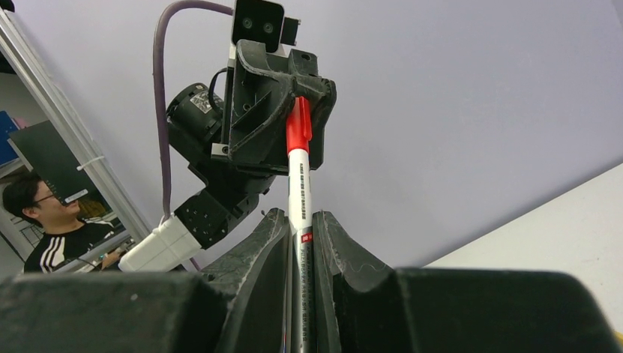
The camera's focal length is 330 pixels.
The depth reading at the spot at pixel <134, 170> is 0.672 m.
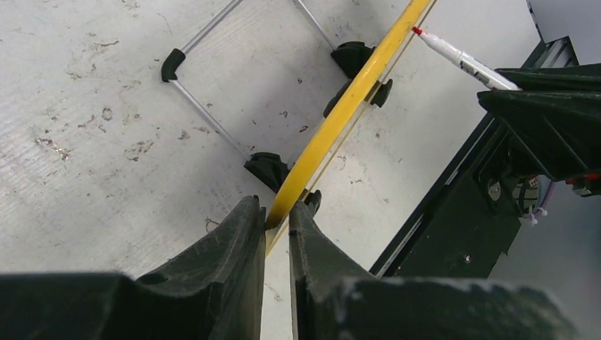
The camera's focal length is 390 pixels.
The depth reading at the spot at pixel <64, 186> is 0.244 m.
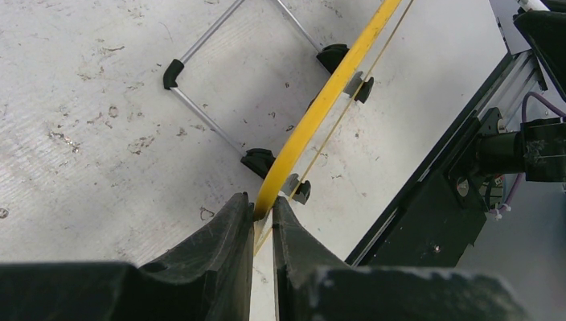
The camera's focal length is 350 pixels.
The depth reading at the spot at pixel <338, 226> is 0.385 m.
